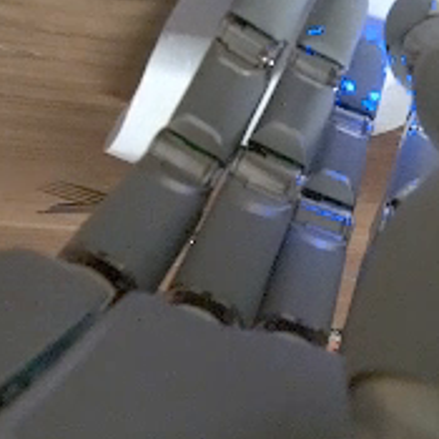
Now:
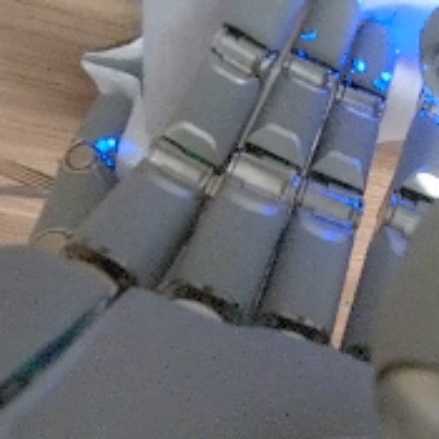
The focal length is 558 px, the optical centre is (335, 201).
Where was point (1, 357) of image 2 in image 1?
on the gripper
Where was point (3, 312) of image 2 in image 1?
on the gripper
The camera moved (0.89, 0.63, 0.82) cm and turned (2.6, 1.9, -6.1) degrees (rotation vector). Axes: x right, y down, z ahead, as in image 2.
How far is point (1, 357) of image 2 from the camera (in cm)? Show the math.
Same point in image 1: it moves with the camera, so can't triangulate
Estimated depth ≈ 6.3 cm
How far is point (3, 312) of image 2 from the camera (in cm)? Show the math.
Same point in image 1: it moves with the camera, so can't triangulate
Estimated depth ≈ 6.7 cm
